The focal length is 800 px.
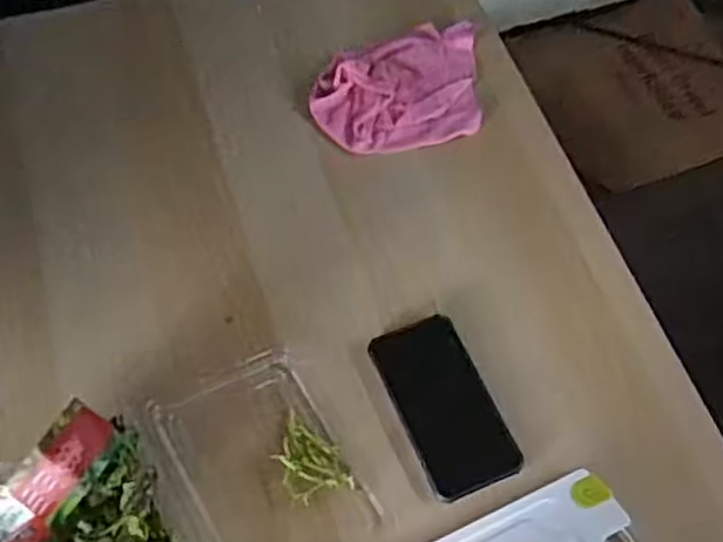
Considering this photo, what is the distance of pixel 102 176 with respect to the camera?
852mm

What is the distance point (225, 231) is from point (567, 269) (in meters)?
0.338

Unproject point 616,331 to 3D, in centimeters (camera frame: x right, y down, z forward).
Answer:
(23.7, 5.6, 72.0)

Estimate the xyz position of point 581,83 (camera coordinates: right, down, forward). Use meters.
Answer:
(0.563, -0.475, 2.049)

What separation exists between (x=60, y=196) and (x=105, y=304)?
0.138 m

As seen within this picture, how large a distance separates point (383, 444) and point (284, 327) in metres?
0.148

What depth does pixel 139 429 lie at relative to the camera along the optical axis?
66.9 cm

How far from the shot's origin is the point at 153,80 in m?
0.935

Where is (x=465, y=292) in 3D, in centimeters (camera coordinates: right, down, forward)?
(9.7, 2.1, 74.2)

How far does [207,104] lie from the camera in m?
0.914

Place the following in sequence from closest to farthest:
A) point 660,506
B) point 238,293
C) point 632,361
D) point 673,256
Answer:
point 660,506, point 632,361, point 238,293, point 673,256

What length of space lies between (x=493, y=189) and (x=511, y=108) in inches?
4.85

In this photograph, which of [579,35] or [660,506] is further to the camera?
[579,35]

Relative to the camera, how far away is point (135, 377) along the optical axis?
71.3cm

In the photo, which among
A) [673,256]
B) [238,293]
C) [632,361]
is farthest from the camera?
[673,256]

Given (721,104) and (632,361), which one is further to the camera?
(721,104)

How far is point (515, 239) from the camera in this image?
2.544ft

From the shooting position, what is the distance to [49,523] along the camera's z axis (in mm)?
593

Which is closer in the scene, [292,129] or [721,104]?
[292,129]

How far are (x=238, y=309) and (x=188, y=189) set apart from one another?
156 mm

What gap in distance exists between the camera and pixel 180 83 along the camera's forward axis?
932mm

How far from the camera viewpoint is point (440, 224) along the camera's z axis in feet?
2.548

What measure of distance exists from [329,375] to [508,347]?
6.46 inches
